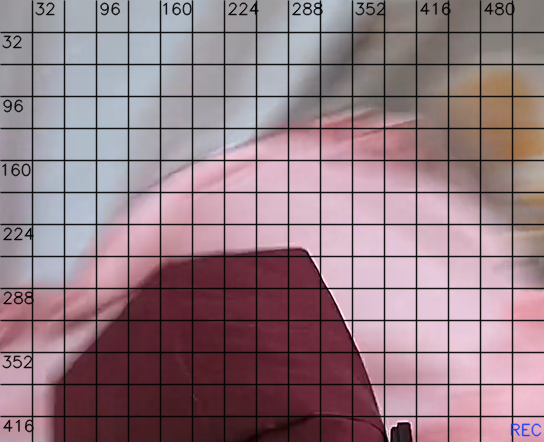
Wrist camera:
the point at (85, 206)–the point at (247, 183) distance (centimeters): 12.8
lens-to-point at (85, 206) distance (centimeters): 33.8
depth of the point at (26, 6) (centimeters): 21.7
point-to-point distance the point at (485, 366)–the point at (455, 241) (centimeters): 11.6
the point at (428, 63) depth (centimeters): 45.7
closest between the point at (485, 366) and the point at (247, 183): point at (485, 366)
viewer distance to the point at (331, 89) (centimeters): 46.8
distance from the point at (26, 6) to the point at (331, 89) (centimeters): 30.7
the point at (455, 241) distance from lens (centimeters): 40.9
